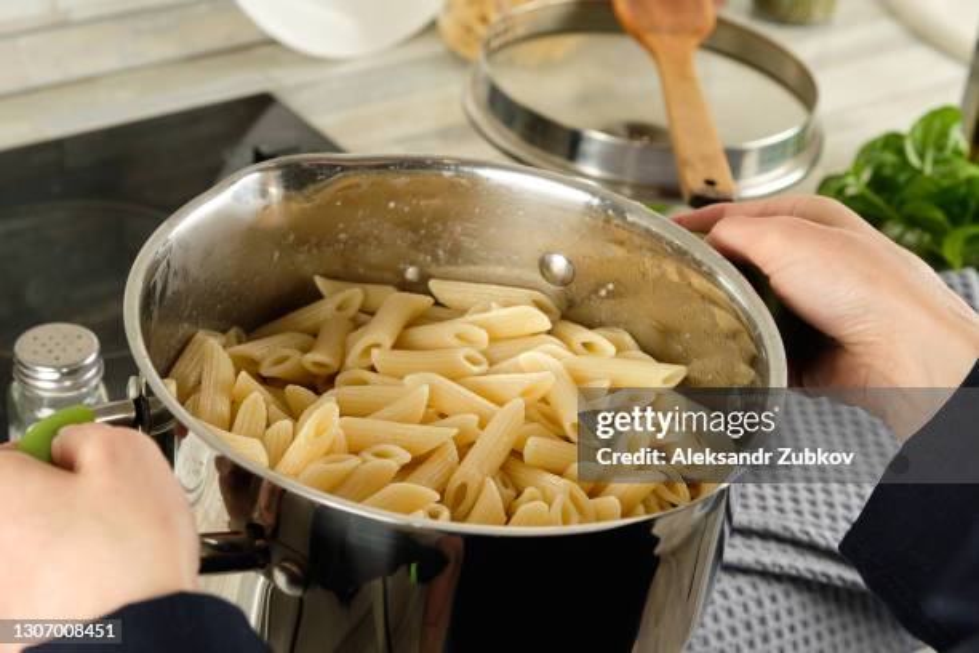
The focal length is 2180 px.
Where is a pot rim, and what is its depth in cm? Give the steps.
Location: (440, 164)
Edge pixels: (123, 317), (776, 332)
Size in the image = sqrt((776 - 123)^2 + (332 - 317)^2) = 653 px
Real size: about 24.7 cm
Distance = focal length * real size / size in the image = 2180 * 24.7 / 653 = 82.5 cm
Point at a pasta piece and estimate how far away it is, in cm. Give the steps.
Location: (490, 296)
Edge pixels: (429, 288), (557, 308)
Size in the image = sqrt((557 - 429)^2 + (308 - 288)^2) = 130 px
Real size: about 5.4 cm
Distance = focal length * real size / size in the image = 2180 * 5.4 / 130 = 90.6 cm
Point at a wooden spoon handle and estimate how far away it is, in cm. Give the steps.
Location: (691, 124)
Edge pixels: (667, 36), (712, 202)
Size in the image = sqrt((712 - 667)^2 + (202 - 36)^2) = 172 px
Real size: about 8.7 cm
Distance = focal length * real size / size in the image = 2180 * 8.7 / 172 = 110.3 cm
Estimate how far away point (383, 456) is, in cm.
81.7
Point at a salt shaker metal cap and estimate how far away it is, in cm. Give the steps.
Location: (58, 359)
Edge pixels: (15, 357), (101, 359)
Size in the image = sqrt((101 - 15)^2 + (359 - 357)^2) = 86 px
Real size: about 3.5 cm
Distance = focal length * real size / size in the image = 2180 * 3.5 / 86 = 88.7 cm
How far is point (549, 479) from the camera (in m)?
0.823
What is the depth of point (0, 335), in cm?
102.3
